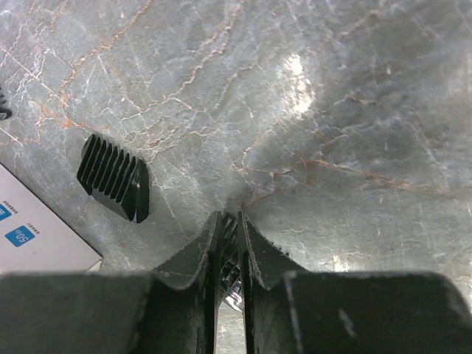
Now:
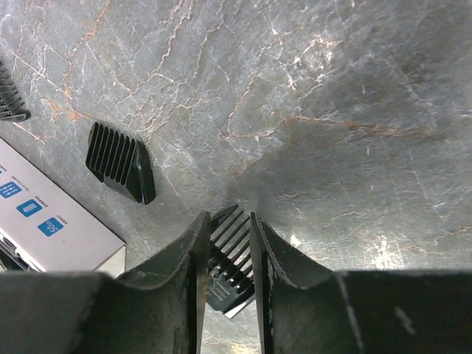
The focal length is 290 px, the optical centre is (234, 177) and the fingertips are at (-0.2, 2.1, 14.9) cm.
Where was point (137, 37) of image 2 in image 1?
[159, 60]
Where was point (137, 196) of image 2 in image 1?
[129, 214]
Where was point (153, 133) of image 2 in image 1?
[158, 154]
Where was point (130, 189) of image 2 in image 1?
[124, 207]
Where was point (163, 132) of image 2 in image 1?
[169, 154]
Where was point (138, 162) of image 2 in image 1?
[137, 180]
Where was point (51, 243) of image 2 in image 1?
[21, 255]
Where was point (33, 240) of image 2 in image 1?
[0, 250]
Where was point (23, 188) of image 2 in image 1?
out of view
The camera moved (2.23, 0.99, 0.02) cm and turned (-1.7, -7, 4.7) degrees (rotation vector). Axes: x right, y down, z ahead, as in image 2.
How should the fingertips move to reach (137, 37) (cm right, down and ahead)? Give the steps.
Same point in image 1: (159, 60)
Lens distortion: small
With the camera's turn undone = (159, 60) rotated by (1.7, 7, -4.7) degrees = (186, 58)
Disparity in x = 186 - 137 = 49 px
Pixels from centre = 186 - 234 = -48 px
Depth = (focal length · move right - pixels from centre · move ahead) / disparity = (290 · 2.23 - (-48) · 0.02) / 49 = (646.7 - (-0.96)) / 49 = 647.66 / 49 = 13.2 cm
Right of the camera = (x - centre x) · depth / focal length = (137 - 234) · 13.2 / 290 = -4.4 cm
Down from the camera = (y - centre y) · depth / focal length = (37 - 177) · 13.2 / 290 = -6.4 cm
Offset = (right, down, depth) - fingertips = (-4.4, -6.4, 13.2) - (-0.2, 2.1, 14.9) = (-4.2, -8.5, -1.7) cm
Between the fingers? no
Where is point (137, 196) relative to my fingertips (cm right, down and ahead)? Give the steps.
Same point in image 1: (129, 214)
Lens distortion: small
With the camera's turn undone = (129, 214) rotated by (1.7, 7, -4.7) degrees = (171, 211)
Disparity in x = 171 - 137 = 34 px
Pixels from centre = 171 - 234 = -63 px
Depth = (focal length · move right - pixels from centre · move ahead) / disparity = (290 · 2.23 - (-63) · 0.02) / 34 = (646.7 - (-1.26)) / 34 = 647.96 / 34 = 19.1 cm
Right of the camera = (x - centre x) · depth / focal length = (137 - 234) · 19.1 / 290 = -6.4 cm
Down from the camera = (y - centre y) · depth / focal length = (196 - 177) · 19.1 / 290 = 1.3 cm
Offset = (right, down, depth) - fingertips = (-6.4, 1.3, 19.1) - (-0.2, 2.1, 14.9) = (-6.2, -0.8, 4.2) cm
Between the fingers? no
